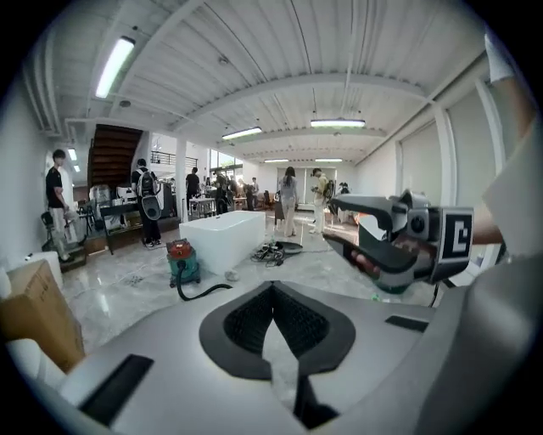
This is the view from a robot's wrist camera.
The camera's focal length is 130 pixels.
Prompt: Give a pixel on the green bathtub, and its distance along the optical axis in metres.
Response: no green bathtub in view

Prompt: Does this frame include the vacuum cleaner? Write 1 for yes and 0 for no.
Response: 1

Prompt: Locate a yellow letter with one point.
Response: not found

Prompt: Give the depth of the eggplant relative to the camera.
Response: no eggplant in view

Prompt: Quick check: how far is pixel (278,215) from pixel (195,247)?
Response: 2.72 m

